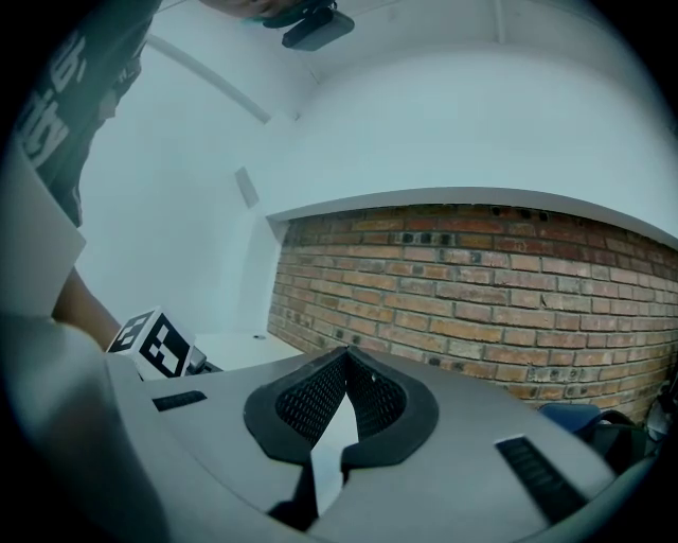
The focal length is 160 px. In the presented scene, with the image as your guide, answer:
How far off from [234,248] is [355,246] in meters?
0.638

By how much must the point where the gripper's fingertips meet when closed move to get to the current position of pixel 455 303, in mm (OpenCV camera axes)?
(362, 54, 339)

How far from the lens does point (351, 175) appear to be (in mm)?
566

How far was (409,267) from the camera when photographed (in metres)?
0.546

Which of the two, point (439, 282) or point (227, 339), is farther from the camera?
point (227, 339)

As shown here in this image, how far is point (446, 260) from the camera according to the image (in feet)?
1.584

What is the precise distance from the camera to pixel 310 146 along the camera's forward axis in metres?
0.769

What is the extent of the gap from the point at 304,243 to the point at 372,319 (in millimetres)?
532

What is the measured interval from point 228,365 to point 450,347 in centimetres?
75.3

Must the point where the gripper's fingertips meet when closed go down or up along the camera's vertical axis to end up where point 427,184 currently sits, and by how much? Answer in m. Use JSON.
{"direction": "up", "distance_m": 0.308}

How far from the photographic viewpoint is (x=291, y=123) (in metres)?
0.986

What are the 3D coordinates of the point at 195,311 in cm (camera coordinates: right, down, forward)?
(-72.3, 20.2, 60.9)

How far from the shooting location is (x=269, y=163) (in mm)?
888

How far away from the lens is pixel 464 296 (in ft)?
1.423

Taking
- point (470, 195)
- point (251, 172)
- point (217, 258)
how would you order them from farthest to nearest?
point (251, 172) > point (217, 258) > point (470, 195)

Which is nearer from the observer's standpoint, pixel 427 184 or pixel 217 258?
pixel 427 184

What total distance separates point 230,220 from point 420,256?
0.927 m

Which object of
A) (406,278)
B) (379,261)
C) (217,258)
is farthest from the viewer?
(217,258)

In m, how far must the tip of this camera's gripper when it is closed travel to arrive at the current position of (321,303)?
0.623

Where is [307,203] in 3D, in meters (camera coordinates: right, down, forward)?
(-0.154, -0.291, 0.660)

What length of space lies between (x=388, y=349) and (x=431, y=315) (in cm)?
19.2

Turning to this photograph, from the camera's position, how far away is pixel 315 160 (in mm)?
710

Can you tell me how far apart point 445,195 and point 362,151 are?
0.374 metres

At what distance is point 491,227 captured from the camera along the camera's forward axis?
416 mm

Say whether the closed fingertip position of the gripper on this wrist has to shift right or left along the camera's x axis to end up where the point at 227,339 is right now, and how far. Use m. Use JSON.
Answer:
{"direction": "left", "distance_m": 0.545}

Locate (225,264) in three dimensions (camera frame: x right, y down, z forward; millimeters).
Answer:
(-613, -28, 725)

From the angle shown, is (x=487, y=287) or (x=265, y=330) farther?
(x=265, y=330)
